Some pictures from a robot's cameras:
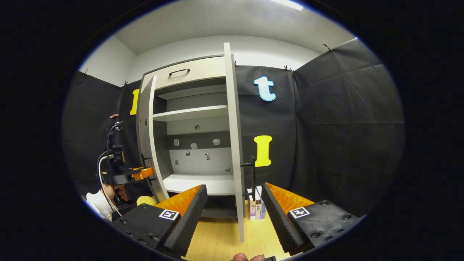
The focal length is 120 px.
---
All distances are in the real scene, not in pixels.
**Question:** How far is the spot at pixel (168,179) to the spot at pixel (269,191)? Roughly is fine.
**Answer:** Around 791 mm.

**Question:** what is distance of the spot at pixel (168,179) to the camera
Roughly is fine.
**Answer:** The depth is 668 mm.

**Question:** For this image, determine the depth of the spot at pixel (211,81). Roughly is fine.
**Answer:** Its depth is about 524 mm.

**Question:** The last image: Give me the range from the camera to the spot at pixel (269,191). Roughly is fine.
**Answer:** Roughly 115 mm from the viewpoint.

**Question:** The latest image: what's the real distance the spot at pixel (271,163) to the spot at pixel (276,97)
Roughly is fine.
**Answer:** My estimate is 719 mm.

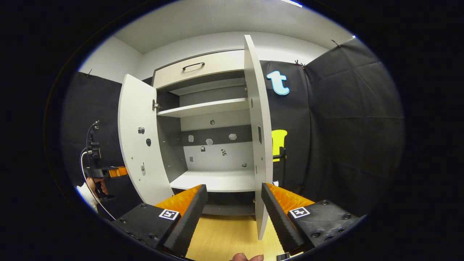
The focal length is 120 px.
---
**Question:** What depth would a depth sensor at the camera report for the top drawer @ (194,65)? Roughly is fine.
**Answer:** Maybe 465 mm.

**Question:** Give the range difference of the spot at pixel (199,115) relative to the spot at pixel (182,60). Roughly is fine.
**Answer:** Around 318 mm, I think.

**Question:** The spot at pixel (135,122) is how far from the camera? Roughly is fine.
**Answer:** Around 362 mm.

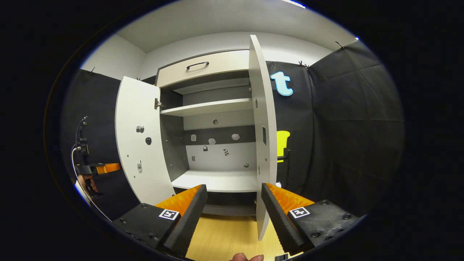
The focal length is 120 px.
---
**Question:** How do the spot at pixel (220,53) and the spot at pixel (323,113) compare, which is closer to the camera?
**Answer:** Should be the spot at pixel (220,53).

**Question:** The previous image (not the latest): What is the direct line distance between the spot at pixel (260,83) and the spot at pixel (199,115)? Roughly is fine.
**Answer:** I'd say 655 mm.

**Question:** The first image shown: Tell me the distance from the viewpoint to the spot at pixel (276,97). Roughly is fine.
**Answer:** 1012 mm or so.

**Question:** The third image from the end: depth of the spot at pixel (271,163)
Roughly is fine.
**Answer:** 1047 mm.

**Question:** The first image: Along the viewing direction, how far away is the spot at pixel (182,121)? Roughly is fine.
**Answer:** Its depth is about 785 mm.

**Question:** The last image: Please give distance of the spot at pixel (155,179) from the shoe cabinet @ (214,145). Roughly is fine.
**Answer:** Roughly 477 mm.

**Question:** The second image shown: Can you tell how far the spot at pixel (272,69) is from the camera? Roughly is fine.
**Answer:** It's roughly 944 mm from the lens.

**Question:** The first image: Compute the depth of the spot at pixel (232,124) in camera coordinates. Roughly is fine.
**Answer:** 227 mm, roughly.

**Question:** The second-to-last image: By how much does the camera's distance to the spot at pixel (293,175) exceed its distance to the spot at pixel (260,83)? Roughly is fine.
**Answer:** 815 mm.

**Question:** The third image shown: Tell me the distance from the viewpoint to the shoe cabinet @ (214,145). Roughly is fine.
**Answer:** 808 mm.

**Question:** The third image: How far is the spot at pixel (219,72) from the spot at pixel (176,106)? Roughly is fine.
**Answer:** Around 399 mm.

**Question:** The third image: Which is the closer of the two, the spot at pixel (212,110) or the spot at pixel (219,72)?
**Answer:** The spot at pixel (219,72), by the look of it.

